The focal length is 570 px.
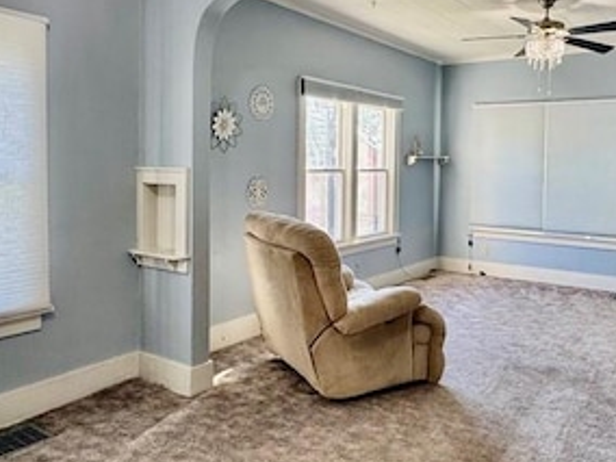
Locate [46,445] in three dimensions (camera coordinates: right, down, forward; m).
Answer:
(-1.23, 1.01, 3.00)

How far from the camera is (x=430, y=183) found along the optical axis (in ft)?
23.3

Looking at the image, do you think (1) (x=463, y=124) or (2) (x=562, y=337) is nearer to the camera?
(2) (x=562, y=337)

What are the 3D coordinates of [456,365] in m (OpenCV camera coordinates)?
(1.07, 0.92, 3.99)

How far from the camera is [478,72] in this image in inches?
265

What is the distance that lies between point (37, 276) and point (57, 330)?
35 cm

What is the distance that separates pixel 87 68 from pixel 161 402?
1.97 m

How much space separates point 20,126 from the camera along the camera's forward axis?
310 centimetres

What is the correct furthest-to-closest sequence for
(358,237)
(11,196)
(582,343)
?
(358,237)
(582,343)
(11,196)

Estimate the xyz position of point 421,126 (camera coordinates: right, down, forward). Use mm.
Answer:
(1442, -1305, 6820)

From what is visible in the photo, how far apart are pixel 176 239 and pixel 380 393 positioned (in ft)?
5.08

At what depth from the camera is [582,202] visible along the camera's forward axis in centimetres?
610

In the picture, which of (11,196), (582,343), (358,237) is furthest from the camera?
(358,237)

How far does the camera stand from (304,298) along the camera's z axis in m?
3.27

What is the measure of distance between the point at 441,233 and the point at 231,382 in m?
4.28

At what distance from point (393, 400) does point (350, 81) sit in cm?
326

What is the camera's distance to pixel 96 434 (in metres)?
3.10

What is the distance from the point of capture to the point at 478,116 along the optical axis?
6.79 meters

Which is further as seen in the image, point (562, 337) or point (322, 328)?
point (562, 337)

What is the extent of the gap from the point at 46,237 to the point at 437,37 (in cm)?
418

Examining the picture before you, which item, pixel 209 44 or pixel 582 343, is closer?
pixel 209 44

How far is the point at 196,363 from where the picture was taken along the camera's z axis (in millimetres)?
3599

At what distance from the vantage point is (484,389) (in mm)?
3553
